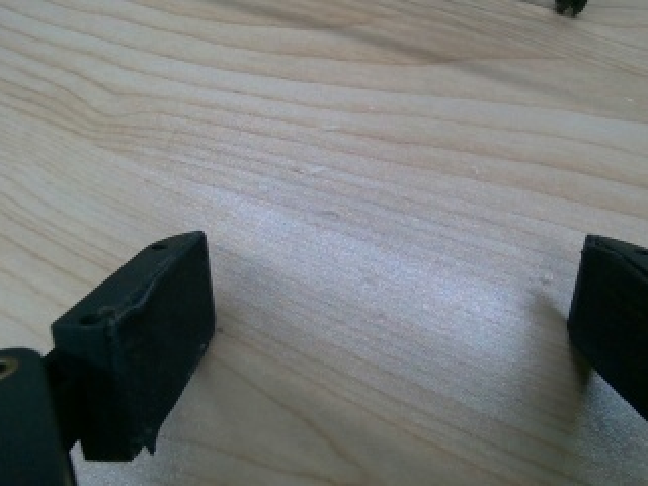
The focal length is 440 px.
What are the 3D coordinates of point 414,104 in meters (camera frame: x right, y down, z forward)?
(0.027, -0.041, 0.130)

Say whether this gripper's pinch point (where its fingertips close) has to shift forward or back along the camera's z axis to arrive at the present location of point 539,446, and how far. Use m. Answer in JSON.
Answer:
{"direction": "back", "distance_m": 0.024}

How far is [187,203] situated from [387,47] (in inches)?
3.18

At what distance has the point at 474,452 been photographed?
0.088 meters

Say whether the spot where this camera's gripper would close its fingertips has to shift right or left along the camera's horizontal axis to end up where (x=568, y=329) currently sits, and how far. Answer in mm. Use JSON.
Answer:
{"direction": "right", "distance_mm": 40}

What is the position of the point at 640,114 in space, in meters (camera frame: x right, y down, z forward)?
(0.094, -0.038, 0.124)

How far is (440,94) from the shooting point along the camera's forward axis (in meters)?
0.131

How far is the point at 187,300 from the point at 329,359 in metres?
0.035

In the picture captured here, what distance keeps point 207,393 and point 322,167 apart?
64 millimetres

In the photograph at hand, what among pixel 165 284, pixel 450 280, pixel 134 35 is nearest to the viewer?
pixel 165 284

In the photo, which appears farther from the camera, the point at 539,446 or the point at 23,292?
the point at 23,292

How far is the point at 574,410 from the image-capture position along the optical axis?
0.090m

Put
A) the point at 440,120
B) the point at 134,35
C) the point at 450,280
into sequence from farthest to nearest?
the point at 134,35 → the point at 440,120 → the point at 450,280

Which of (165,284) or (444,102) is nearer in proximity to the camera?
(165,284)

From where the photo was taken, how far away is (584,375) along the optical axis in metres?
0.093

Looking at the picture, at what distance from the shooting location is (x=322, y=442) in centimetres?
9.2

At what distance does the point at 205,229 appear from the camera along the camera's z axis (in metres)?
0.116

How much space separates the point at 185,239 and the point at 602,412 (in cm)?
9.4

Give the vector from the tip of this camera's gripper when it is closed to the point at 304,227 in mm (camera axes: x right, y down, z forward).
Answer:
(-21, -10, 3)

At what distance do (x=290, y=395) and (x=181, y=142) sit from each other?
0.078 meters

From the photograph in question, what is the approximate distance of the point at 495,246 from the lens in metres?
0.108

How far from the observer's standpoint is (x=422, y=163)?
121 mm

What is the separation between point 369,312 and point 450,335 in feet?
0.063

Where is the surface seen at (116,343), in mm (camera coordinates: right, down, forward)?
(-29, 14, 63)

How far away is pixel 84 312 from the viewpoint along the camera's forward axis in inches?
2.57

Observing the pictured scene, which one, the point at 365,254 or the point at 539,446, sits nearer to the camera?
the point at 539,446

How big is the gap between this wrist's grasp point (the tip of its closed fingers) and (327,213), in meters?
0.021
